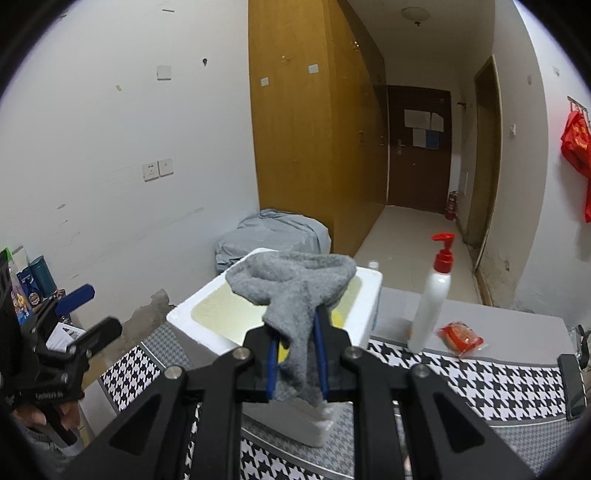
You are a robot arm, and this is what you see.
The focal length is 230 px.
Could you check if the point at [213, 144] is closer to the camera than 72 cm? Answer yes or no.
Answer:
no
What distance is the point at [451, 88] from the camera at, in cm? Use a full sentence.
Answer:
From the viewpoint of this photo, the point at [451, 88] is 213.8 cm away.
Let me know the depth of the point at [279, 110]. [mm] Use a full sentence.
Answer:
The depth of the point at [279, 110] is 1260 mm.
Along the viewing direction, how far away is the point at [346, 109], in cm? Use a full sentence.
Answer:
From the lens, the point at [346, 109] is about 132.8 cm away.
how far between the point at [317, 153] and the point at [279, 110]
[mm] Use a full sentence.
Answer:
The Euclidean distance from the point at [317, 153] to the point at [279, 110] measures 396 mm.
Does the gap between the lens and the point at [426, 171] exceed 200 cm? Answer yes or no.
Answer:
yes
